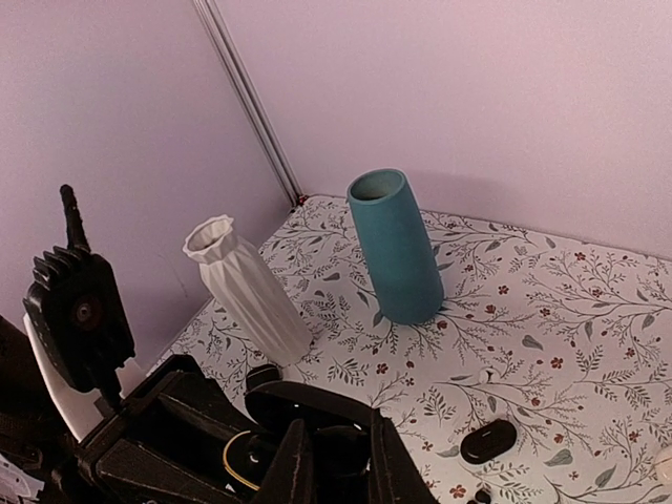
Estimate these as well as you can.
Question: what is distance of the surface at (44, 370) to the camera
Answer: 0.111 m

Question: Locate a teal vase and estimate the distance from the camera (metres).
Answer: (394, 247), 0.415 m

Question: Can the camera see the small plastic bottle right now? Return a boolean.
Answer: false

